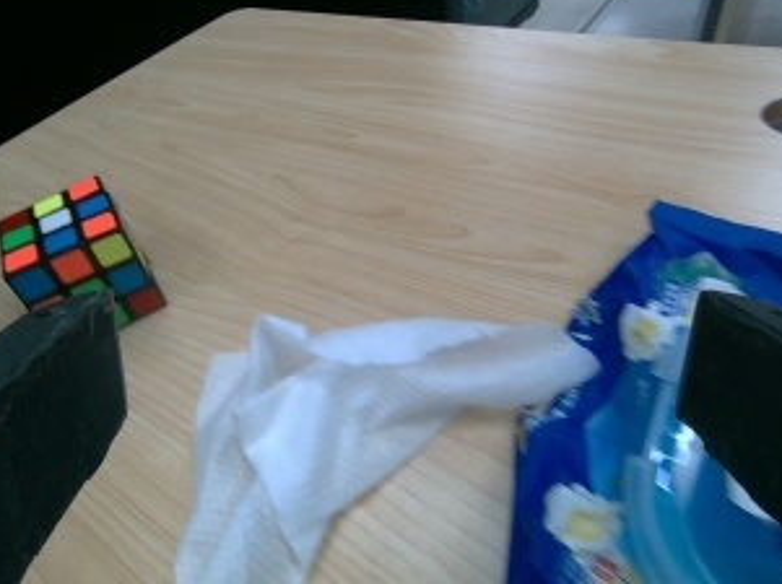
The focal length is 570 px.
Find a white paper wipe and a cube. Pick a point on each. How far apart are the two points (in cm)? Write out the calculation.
White paper wipe: pixel (328, 403), depth ~ 21.9 cm
Cube: pixel (71, 253), depth ~ 25.7 cm
Difference in the image plane ~ 13.3 cm
Depth difference = 25.7 - 21.9 = 3.8 cm
Total distance = sqrt(difference in the image plane**2 + depth difference**2) = sqrt(13.3**2 + 3.8**2) = 13.8 cm
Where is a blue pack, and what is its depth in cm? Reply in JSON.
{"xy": [635, 512], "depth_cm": 15.7}
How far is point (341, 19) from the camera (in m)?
0.56
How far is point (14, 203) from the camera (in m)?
0.41
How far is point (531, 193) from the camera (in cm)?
31.3
